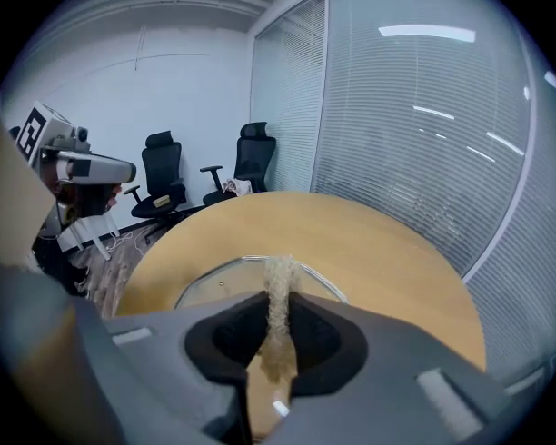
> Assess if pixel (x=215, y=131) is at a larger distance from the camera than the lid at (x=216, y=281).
Yep
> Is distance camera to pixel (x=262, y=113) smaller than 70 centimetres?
Nope
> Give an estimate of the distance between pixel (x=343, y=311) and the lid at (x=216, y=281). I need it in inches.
About 9.5 inches
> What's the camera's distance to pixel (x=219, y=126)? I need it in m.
About 1.463 metres
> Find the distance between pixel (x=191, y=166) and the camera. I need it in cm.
About 157.6 centimetres
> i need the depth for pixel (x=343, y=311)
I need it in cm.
About 6.5 centimetres
